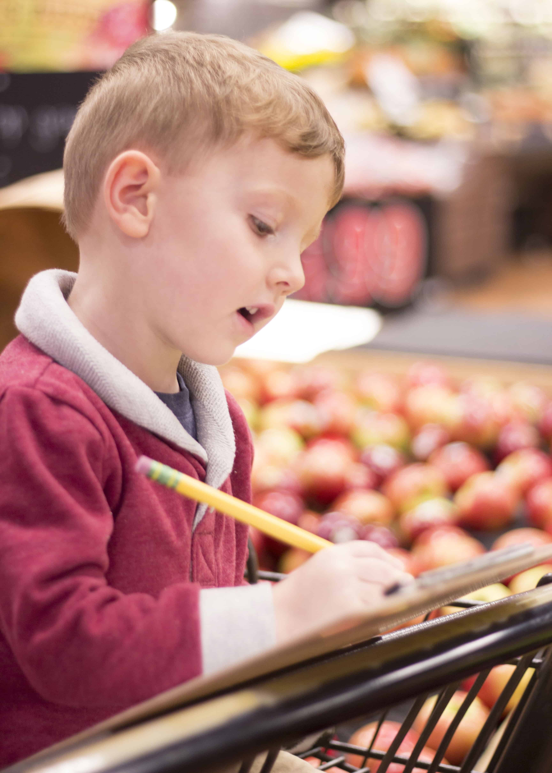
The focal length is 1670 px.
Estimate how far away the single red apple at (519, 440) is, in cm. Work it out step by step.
Endpoints: (495, 448), (538, 433)
Physical size ≈ 5.6 cm
Size in the image = sqrt((538 - 495)^2 + (448 - 433)^2) = 46 px
Depth = focal length * physical size / size in the image = 1670 * 5.6 / 46 = 203.3 cm
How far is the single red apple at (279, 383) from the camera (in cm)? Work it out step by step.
Endpoints: (277, 367), (276, 400)
Physical size ≈ 4.6 cm
Size in the image = sqrt((277 - 276)^2 + (400 - 367)^2) = 33 px
Depth = focal length * physical size / size in the image = 1670 * 4.6 / 33 = 232.8 cm
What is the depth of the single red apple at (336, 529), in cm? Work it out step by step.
Endpoints: (317, 527), (361, 527)
Physical size ≈ 4.8 cm
Size in the image = 361 - 317 = 44 px
Depth = focal length * physical size / size in the image = 1670 * 4.8 / 44 = 182.2 cm
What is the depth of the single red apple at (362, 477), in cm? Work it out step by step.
Endpoints: (346, 478), (378, 478)
Physical size ≈ 3.8 cm
Size in the image = 378 - 346 = 32 px
Depth = focal length * physical size / size in the image = 1670 * 3.8 / 32 = 198.3 cm
